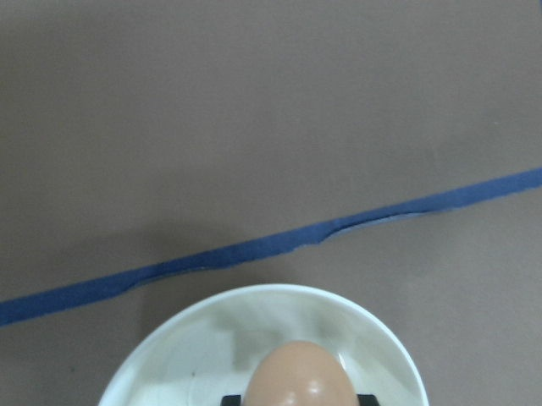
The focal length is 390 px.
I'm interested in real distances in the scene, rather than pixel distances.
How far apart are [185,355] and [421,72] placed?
6.78 inches

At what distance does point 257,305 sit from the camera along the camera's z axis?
0.169 m

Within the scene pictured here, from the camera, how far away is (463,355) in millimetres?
196

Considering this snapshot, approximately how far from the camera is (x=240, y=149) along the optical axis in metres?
0.179

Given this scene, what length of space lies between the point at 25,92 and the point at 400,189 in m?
0.173

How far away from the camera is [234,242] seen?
17.9cm

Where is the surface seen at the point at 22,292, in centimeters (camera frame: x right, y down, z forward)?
(-10.5, 3.7, 16.6)

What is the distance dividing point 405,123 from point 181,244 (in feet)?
0.395

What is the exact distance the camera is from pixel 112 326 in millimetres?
172

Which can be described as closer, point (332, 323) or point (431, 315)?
point (332, 323)

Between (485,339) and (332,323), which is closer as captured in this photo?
(332,323)

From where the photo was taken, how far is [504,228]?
0.199 meters

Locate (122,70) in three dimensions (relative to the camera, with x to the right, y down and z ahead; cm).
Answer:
(-6.5, -5.9, 17.2)

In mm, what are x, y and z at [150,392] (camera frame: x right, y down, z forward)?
(-51, 79, 166)

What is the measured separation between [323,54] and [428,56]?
0.054m

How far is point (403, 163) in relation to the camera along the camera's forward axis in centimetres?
19.1

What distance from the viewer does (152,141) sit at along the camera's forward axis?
0.174m

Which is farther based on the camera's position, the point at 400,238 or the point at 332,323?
the point at 400,238

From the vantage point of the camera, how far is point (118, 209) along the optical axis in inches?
6.77

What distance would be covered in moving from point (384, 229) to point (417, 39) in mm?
94

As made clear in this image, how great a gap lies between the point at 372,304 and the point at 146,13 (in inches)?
6.62
